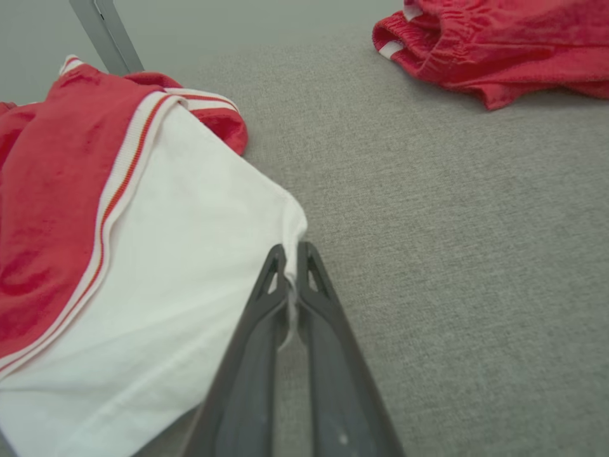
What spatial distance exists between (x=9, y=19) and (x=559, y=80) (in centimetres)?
81.6

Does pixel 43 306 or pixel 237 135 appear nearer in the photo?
pixel 43 306

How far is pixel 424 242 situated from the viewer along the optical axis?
0.149 metres

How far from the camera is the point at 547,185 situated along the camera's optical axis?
0.164m

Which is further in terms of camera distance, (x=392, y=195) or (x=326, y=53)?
(x=326, y=53)

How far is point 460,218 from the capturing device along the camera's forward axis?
15.6cm

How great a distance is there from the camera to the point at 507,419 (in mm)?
108

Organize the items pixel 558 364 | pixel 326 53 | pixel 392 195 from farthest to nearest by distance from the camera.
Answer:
pixel 326 53, pixel 392 195, pixel 558 364

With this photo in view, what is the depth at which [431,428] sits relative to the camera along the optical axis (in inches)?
4.26

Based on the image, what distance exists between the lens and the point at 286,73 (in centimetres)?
26.8

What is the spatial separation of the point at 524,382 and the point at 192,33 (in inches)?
27.78

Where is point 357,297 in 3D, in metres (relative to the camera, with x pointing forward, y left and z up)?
(0.135, -0.022, -0.029)

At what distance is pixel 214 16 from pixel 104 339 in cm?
64.3

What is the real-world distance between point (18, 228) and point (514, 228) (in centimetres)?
23.8

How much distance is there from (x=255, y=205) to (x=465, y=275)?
94mm

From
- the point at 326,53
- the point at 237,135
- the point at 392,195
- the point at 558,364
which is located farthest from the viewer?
the point at 326,53

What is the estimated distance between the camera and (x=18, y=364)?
114mm

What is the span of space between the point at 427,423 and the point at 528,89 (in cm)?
20.4

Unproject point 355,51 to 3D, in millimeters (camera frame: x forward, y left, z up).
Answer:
(284, -46, 160)

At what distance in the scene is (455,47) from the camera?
0.190m

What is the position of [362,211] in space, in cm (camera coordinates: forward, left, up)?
(16.2, -2.9, 0.8)

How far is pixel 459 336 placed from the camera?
0.408 ft

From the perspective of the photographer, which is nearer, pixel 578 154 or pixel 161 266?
pixel 161 266
